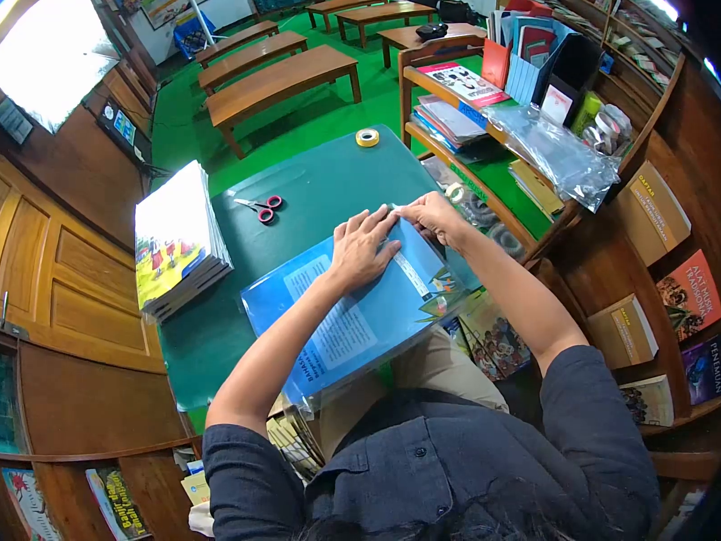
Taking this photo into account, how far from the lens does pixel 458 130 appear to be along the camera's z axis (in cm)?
83.7

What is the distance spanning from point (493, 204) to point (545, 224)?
0.855 ft

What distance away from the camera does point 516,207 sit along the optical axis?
2.833ft

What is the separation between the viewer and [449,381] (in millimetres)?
494

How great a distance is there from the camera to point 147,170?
1.33 m

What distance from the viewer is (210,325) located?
1.375 feet

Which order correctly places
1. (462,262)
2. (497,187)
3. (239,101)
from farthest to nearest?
(239,101), (497,187), (462,262)

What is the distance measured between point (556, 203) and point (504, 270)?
685mm

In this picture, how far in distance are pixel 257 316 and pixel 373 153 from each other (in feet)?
1.27

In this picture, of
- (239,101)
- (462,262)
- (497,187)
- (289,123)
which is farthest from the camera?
(289,123)

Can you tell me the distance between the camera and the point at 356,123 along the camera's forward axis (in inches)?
56.17

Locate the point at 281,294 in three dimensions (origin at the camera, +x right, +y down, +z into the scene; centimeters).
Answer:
(-12.4, 3.8, 42.3)

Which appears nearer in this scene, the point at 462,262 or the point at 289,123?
the point at 462,262

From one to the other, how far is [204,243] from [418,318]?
0.37 meters

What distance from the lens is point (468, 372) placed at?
515 millimetres

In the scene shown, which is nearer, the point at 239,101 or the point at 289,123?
the point at 239,101

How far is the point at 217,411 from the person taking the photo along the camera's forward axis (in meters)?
0.25

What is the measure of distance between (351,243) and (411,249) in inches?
3.57

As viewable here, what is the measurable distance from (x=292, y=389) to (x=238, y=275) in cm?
21.8

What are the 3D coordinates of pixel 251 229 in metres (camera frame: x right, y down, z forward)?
(-0.203, -0.079, 0.489)

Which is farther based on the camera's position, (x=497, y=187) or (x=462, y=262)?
(x=497, y=187)

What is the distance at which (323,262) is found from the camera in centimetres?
43.6

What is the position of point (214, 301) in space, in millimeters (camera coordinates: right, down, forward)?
(-256, 54, 438)
